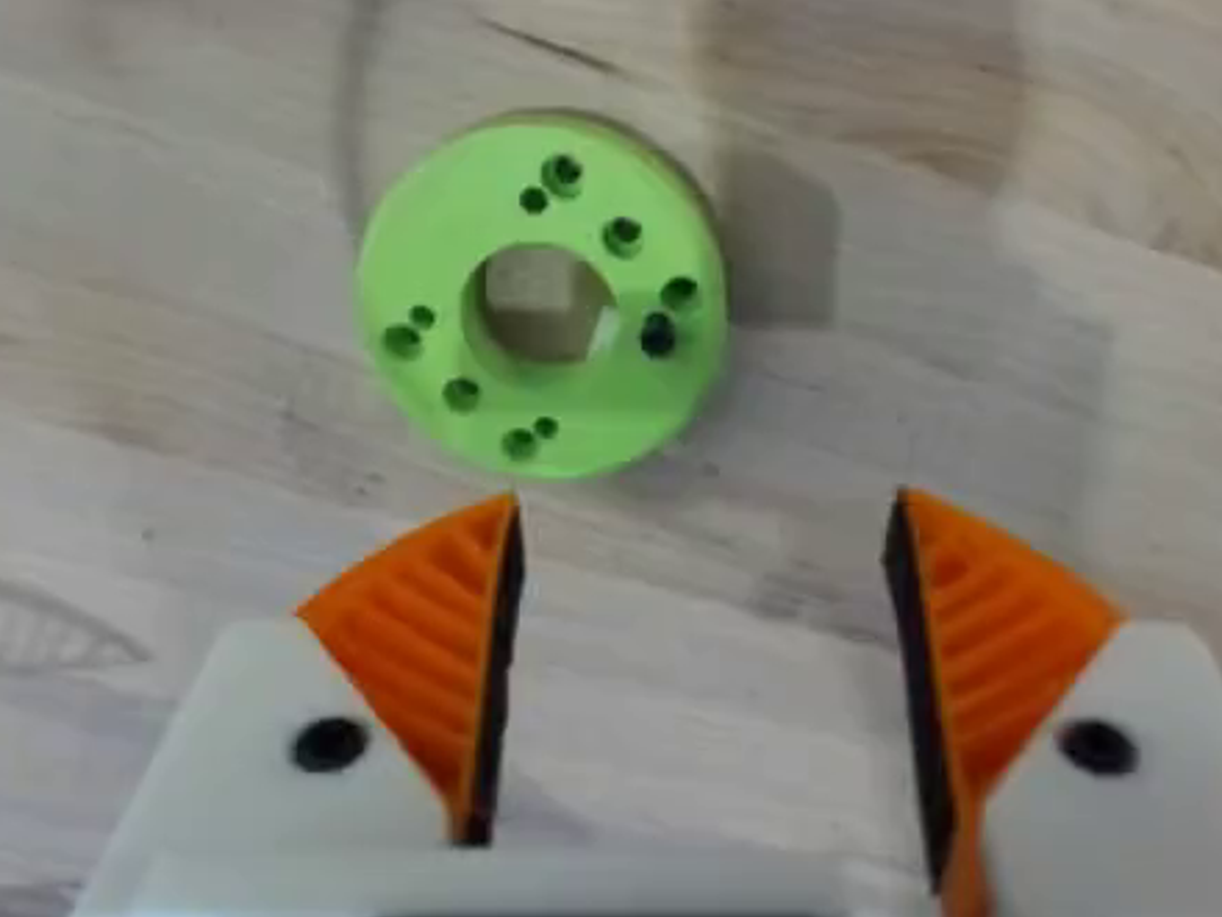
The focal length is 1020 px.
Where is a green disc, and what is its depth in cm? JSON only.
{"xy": [542, 179], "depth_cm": 22.8}
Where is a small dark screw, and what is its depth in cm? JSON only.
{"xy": [1098, 746], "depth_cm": 11.8}
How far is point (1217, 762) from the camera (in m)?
0.113
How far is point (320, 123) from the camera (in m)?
0.242
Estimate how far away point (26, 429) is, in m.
0.282
